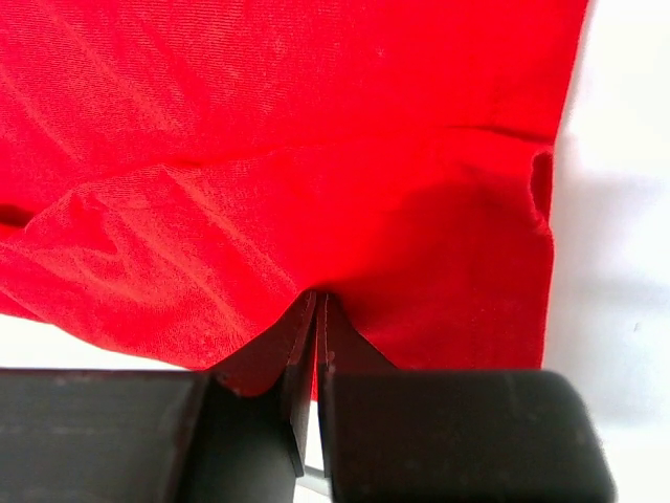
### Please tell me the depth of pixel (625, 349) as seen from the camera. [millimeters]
About 114 mm from the camera.

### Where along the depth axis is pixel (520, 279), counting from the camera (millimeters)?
Pixel (520, 279) sits about 111 mm away.

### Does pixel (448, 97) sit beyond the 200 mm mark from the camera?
no

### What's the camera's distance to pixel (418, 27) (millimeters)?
Approximately 87 mm.

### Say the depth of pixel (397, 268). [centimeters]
Pixel (397, 268) sits about 12.3 cm away.

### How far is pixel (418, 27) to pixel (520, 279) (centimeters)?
Roughly 6.8 cm in a straight line.

